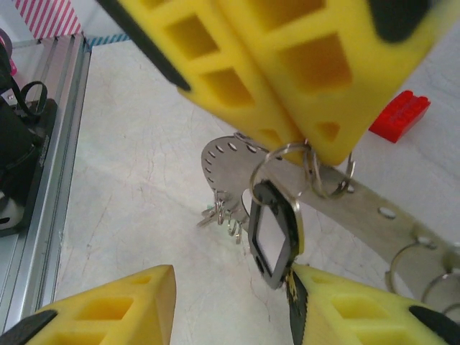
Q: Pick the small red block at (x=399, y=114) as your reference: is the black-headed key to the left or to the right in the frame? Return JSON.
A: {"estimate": "left"}
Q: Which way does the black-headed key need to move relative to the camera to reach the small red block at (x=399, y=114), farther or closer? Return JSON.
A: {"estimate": "farther"}
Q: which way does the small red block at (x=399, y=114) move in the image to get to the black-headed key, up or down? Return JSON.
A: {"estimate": "down"}
